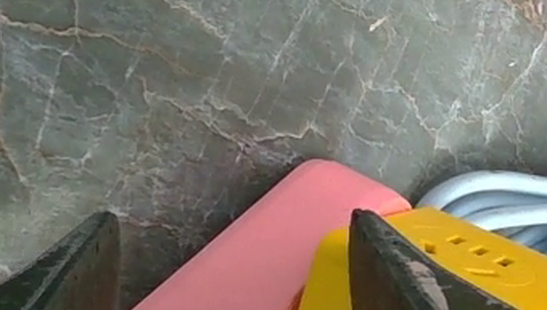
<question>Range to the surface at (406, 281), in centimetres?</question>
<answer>10</answer>
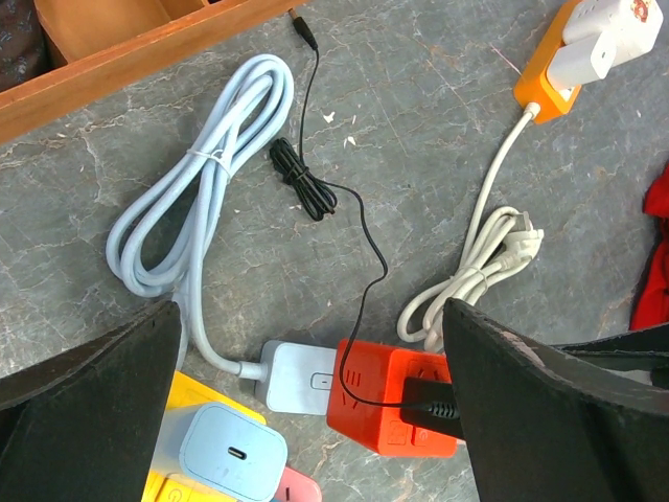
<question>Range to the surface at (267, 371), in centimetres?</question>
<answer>29</answer>
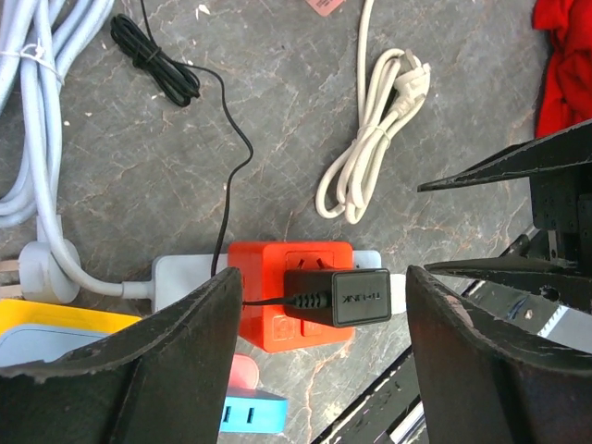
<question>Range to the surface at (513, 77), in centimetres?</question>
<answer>46</answer>
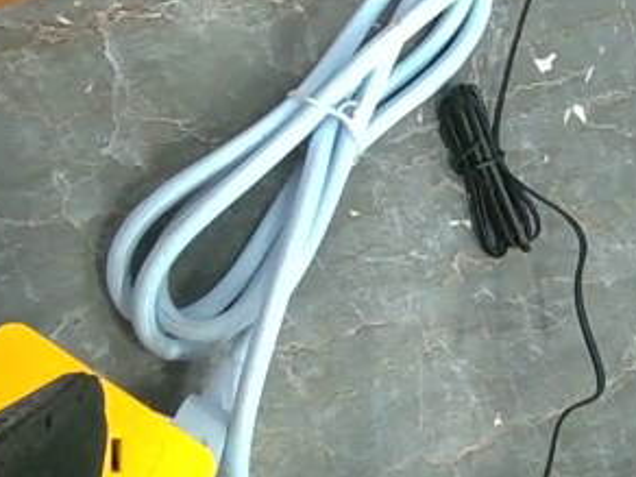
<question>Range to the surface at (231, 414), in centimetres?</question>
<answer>27</answer>
